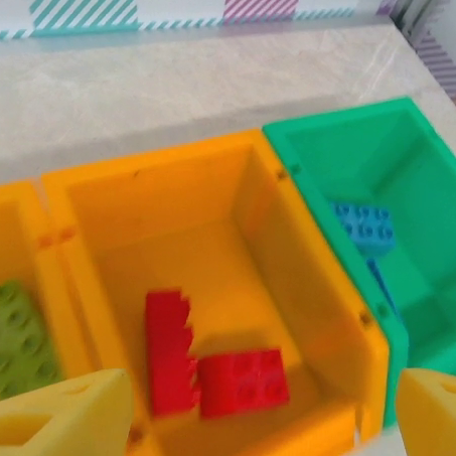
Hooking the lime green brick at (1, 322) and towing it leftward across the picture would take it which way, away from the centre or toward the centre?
Away from the centre.
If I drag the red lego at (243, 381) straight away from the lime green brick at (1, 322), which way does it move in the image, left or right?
Right.
